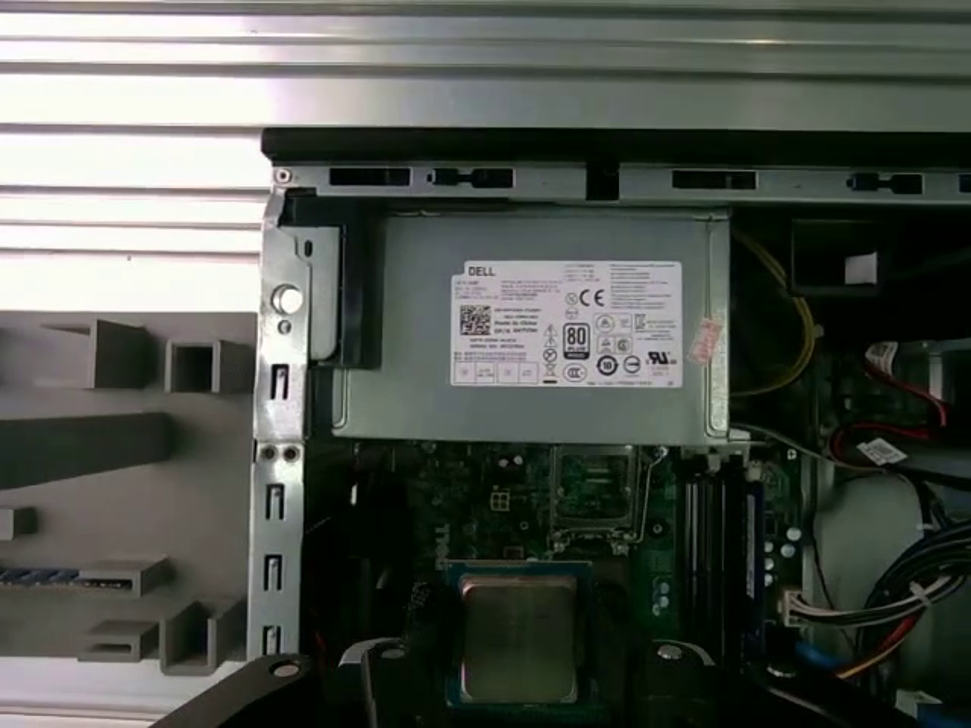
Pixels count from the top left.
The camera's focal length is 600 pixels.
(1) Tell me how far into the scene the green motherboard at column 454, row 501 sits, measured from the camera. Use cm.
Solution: 34.3 centimetres
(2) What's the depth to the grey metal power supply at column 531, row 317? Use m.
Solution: 0.203 metres
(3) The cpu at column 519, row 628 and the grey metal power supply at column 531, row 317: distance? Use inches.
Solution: 3.9 inches
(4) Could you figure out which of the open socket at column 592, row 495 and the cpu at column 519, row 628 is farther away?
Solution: The open socket
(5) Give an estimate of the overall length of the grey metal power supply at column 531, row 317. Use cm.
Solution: 11.6 centimetres
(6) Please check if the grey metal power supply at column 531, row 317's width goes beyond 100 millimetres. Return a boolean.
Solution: False
